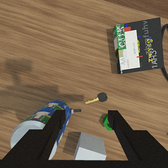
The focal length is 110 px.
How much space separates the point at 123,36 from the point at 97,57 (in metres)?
0.067

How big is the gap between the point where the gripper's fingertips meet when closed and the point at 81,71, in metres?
0.120

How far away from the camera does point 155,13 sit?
109.3 cm

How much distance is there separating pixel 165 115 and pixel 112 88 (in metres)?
0.138

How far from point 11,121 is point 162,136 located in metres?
0.372

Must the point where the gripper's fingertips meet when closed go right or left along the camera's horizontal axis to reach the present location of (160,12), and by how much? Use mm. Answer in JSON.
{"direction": "right", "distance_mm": 751}

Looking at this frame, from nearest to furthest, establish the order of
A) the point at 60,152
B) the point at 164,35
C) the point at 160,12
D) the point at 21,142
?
the point at 21,142, the point at 164,35, the point at 60,152, the point at 160,12

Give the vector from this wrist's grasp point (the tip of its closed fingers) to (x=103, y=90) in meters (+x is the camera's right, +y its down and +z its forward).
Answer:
(0.041, -0.030, 0.095)

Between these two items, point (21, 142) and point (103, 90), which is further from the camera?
point (103, 90)

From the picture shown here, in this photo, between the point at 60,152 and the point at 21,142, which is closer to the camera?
the point at 21,142

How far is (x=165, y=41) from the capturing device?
0.240m

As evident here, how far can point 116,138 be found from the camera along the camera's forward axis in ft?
0.881

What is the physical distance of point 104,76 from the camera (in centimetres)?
25.5

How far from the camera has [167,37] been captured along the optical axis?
23.9 cm

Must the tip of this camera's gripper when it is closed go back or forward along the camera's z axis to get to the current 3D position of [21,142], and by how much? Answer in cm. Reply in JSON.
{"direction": "back", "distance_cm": 7.7}

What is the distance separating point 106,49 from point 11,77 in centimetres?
23.5

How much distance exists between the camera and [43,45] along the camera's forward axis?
0.835 feet

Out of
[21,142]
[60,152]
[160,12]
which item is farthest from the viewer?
[160,12]

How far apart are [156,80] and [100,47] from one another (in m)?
0.148

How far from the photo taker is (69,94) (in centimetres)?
26.3

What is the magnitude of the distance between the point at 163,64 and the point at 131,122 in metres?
0.145

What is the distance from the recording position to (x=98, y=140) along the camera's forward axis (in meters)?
0.258

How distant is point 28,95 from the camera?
0.882 feet

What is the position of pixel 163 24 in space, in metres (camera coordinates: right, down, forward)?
(0.171, -0.128, 0.237)

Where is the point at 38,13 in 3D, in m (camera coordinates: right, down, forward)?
(-0.101, -0.157, 0.248)

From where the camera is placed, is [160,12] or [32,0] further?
[160,12]

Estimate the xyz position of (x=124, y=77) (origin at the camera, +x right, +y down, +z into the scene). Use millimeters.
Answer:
(94, -15, 252)
